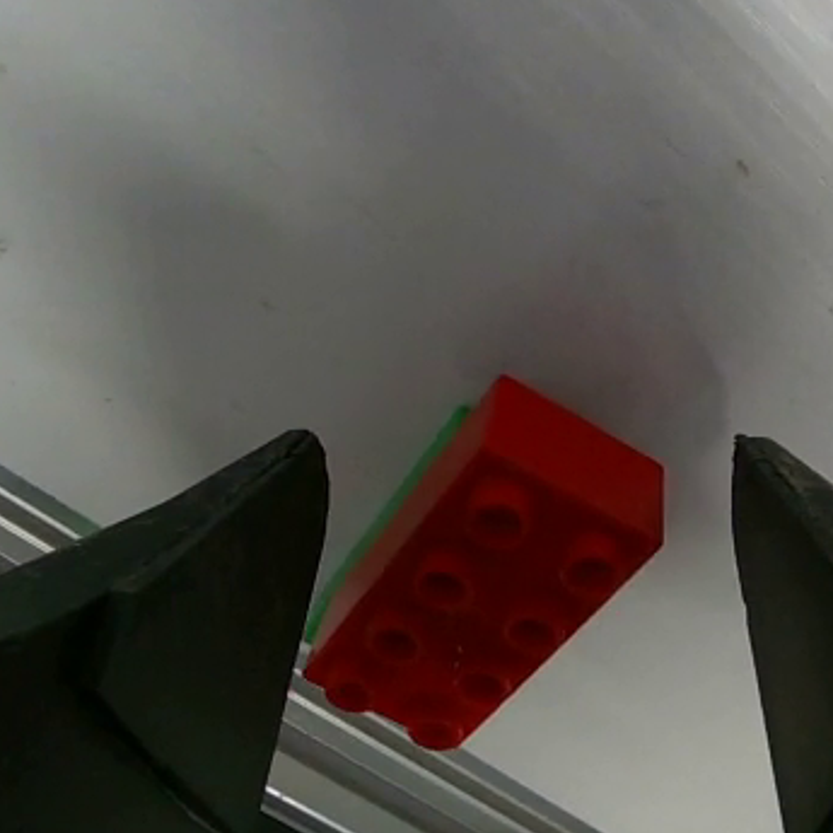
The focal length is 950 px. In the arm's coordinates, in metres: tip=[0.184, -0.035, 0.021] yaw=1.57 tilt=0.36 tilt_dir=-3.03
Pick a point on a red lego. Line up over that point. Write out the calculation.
Red lego: at (532, 520)
Where the gripper would land: (524, 456)
Offset right in the image ≈ 0.002 m
Offset up in the image ≈ -0.004 m
Image right, in the arm's axes = (cos(yaw), sin(yaw)) = (cos(1.57), sin(1.57)) = (0.001, 1.000)
Image up, in the arm's axes = (-sin(yaw), cos(yaw)) = (-1.000, 0.001)
Move = offset right * image right + offset up * image up = 0.002 * (0.001, 1.000) + (-0.004) * (-1.000, 0.001) = (0.004, 0.002) m
New position = tip + move = (0.184, -0.035) + (0.004, 0.002) = (0.188, -0.033) m
Length of the move = sqrt(0.004^2 + 0.002^2) = 0.004 m
Lined up already (within 0.02 m)? 0.004 < 0.02, so yes
